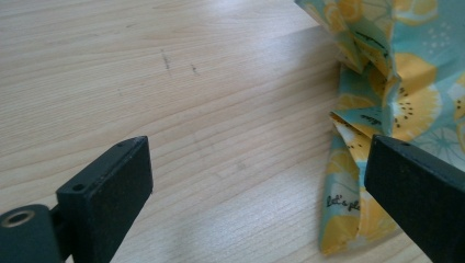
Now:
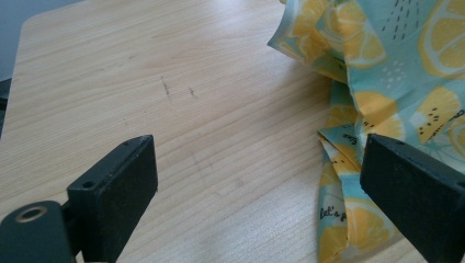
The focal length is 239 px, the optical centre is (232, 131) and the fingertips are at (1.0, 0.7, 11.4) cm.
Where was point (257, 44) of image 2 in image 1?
[264, 28]
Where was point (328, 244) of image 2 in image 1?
[334, 234]
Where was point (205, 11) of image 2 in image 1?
out of view
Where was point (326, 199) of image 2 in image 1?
[334, 188]
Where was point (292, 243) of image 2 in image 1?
[294, 230]
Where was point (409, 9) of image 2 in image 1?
out of view
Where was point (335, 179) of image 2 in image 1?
[345, 167]
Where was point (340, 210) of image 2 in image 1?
[348, 200]
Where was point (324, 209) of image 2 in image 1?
[331, 197]
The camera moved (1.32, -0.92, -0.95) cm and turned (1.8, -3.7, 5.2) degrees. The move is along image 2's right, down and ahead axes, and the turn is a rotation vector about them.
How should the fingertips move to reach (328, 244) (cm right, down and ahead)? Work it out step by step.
Same point in image 1: (334, 234)
Lens distortion: small
Without the rotation = (334, 234) rotated by (-1.8, 3.7, -5.2) degrees = (364, 236)
Shift in x = 364 - 328 = 36 px
Pixels from centre = 364 - 232 = 132 px
Depth = (focal length * move right - pixels from centre * move ahead) / shift = (239 * 1.32 - 132 * (-0.95)) / 36 = (315.48 - (-125.4)) / 36 = 440.88 / 36 = 12.2 cm
Right of the camera = (x - centre x) * depth / focal length = (328 - 232) * 12.2 / 239 = 4.9 cm
Down from the camera = (y - centre y) * depth / focal length = (244 - 131) * 12.2 / 239 = 5.8 cm
Offset = (right, down, depth) - fingertips = (4.9, 5.8, 12.2) - (1.0, 0.7, 11.4) = (3.9, 5.1, 0.8) cm
Would closing now pinch that exact spot? no
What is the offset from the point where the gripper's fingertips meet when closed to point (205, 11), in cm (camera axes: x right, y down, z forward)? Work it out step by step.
Same point in image 1: out of view, so can't triangulate
Depth by eye ~ 31.3 cm
Right of the camera ~ -3.6 cm
Down from the camera ~ -15.9 cm
Offset = (right, down, depth) - fingertips = (-3.6, -15.9, 31.3) - (1.0, 0.7, 11.4) = (-4.6, -16.6, 19.9) cm
Would closing now pinch that exact spot? no
